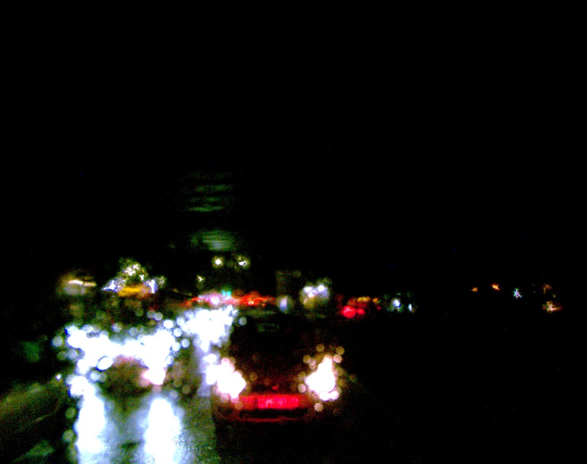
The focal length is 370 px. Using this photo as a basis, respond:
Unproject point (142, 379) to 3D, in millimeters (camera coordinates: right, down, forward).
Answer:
(-3302, 3138, 7537)

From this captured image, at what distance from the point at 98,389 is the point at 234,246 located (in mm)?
14463

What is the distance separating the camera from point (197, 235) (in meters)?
17.8

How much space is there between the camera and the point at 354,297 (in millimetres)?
71897

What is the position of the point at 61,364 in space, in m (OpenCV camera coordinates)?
(-2.84, 1.56, 4.21)

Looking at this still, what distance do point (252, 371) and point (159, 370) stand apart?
4.30m

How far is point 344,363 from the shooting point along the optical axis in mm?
9423

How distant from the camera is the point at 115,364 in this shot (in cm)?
749

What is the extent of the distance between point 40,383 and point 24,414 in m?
0.52

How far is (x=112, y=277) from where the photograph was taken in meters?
73.7

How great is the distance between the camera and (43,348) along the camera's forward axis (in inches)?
161

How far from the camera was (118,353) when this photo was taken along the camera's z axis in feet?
24.7

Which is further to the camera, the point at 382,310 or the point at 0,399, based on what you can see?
the point at 382,310

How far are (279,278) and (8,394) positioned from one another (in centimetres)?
3884

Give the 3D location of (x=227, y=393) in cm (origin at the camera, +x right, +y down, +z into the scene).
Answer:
(-82, 197, 432)

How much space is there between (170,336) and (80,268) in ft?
57.9

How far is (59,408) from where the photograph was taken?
3.71 metres

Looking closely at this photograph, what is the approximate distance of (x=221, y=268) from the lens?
259 feet

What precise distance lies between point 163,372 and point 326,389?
190 inches
